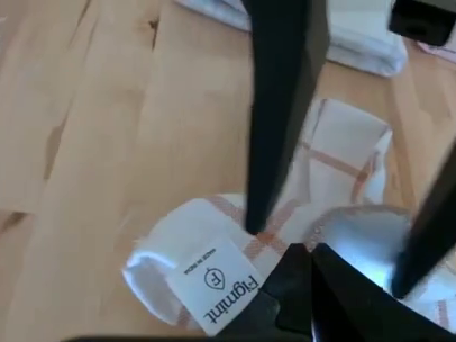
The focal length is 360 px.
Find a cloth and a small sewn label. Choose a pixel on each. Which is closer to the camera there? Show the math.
Cloth: at (368, 50), depth ~ 34.9 cm
Small sewn label: at (216, 281), depth ~ 11.8 cm
Compare the depths: 11.8 < 34.9
Answer: small sewn label
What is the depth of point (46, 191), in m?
0.214
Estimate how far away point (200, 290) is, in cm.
11.7
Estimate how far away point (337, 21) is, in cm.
34.3
